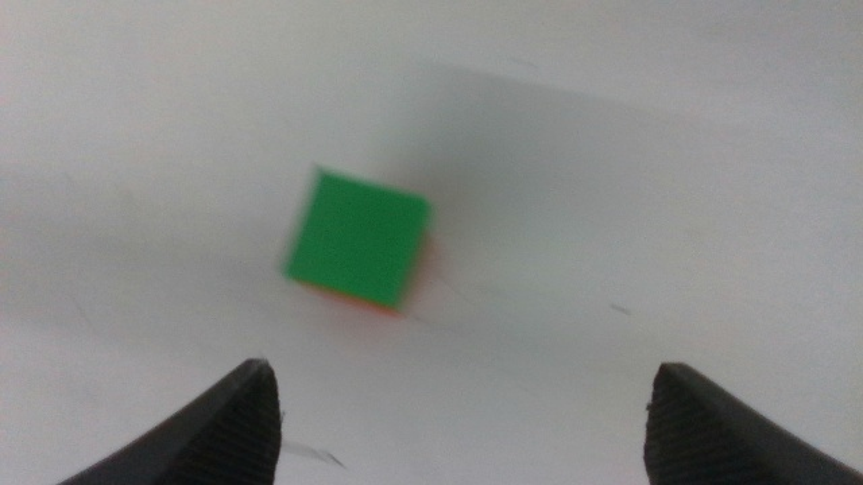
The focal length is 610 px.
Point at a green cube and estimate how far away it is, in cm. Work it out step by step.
Location: (359, 239)
Edges: (341, 294), (376, 184)
Span in pixels = sqrt((376 - 341)^2 + (294 - 184)^2) = 115 px
Actual span ≈ 4.8 cm
Depth = focal length * actual span / span in pixels = 610 * 4.8 / 115 = 25.5 cm
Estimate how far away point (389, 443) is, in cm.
35.0
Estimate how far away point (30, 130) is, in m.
0.374
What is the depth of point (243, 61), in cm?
37.4
